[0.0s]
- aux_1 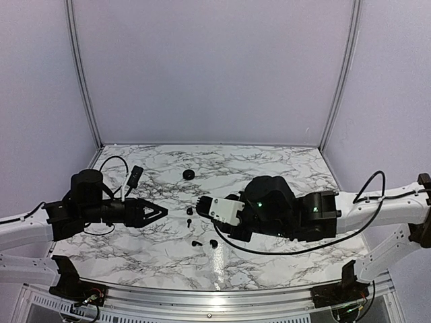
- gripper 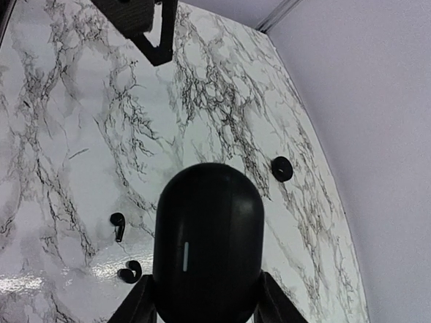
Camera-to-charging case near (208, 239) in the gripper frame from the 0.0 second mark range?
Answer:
7.9 centimetres
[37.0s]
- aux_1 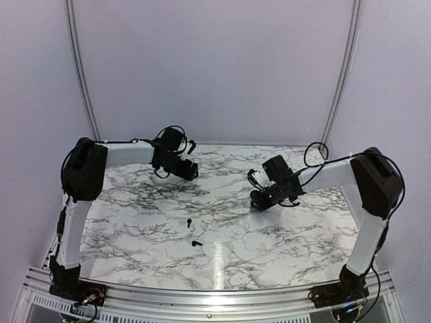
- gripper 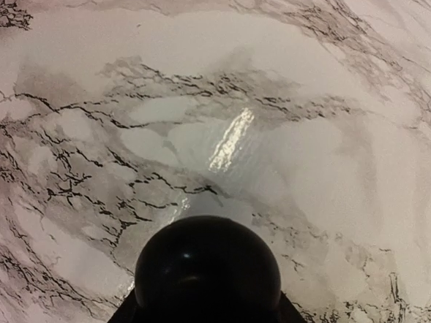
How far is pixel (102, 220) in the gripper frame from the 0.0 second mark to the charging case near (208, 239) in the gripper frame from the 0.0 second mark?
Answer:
22.2 centimetres
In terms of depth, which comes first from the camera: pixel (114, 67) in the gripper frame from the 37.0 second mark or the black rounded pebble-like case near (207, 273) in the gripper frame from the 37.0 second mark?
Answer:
The black rounded pebble-like case near (207, 273) in the gripper frame from the 37.0 second mark
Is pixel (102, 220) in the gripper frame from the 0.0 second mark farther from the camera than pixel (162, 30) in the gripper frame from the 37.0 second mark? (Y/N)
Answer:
Y
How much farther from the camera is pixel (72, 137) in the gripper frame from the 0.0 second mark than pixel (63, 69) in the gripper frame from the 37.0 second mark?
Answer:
16.2 centimetres
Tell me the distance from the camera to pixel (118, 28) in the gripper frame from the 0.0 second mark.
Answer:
10.1 centimetres
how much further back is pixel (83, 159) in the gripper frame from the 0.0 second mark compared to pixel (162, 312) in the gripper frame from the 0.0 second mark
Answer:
19.2 centimetres
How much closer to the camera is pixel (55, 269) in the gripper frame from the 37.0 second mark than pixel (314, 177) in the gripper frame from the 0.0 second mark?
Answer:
45.8 centimetres
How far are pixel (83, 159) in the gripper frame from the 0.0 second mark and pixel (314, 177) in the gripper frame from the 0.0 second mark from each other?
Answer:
48.1 centimetres
